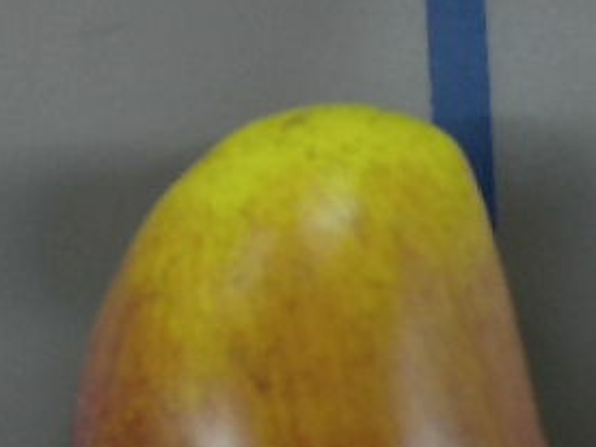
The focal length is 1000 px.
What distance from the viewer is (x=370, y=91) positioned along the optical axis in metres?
0.16

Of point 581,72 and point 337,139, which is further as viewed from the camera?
point 581,72

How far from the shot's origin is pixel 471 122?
0.16 m

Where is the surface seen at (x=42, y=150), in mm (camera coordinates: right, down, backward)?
(-40, -11, -158)

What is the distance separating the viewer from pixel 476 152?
0.537 feet

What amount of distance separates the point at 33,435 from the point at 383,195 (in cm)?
7.4

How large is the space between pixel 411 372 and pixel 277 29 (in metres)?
0.06

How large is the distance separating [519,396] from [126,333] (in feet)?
0.17

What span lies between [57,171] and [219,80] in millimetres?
29

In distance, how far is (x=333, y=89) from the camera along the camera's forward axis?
0.16 meters

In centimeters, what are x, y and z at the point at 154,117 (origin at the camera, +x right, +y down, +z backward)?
(-2.2, -1.7, -15.8)

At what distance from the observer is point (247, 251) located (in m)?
0.12

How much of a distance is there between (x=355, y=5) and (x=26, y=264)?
0.218 ft

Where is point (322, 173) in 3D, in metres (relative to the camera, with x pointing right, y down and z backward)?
(0.003, -0.006, -0.129)

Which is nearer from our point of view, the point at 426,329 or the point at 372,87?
the point at 426,329

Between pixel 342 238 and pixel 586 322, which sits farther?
pixel 586 322

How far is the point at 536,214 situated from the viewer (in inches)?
6.43

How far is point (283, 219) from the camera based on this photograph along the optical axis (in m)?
0.13

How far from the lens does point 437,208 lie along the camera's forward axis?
0.13 metres

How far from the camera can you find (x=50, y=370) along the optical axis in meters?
0.16
